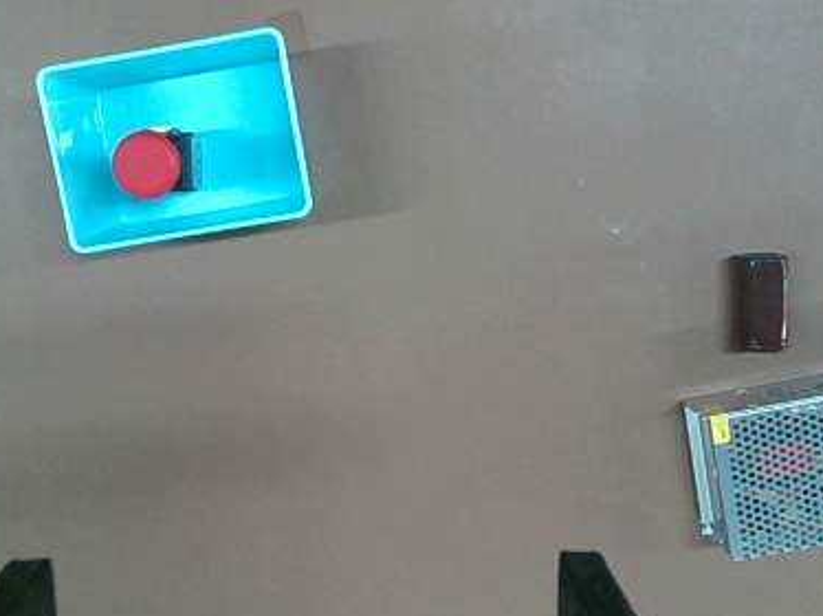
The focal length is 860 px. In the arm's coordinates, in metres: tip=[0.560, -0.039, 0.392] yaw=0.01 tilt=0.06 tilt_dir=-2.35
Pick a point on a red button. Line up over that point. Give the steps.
Red button: at (146, 157)
Where the gripper would land: (377, 268)
Gap right in the picture ≈ -0.125 m
Gap up in the picture ≈ 0.076 m
Picture right, in the arm's axes = (cos(yaw), sin(yaw)) = (cos(0.01), sin(0.01)) = (1.000, 0.010)
Picture up, in the arm's axes = (-sin(yaw), cos(yaw)) = (-0.010, 1.000)
Move = gap right × picture right + gap up × picture up = -0.125 × (1.000, 0.010) + 0.076 × (-0.010, 1.000) = (-0.126, 0.075) m
Goal = tip + move = (0.560, -0.039) + (-0.126, 0.075) = (0.434, 0.036) m
Length of the move = √((-0.126)² + 0.075²) = 0.147 m
Lined up before moving (within 0.02 m)? 0.147 ≥ 0.02, so no
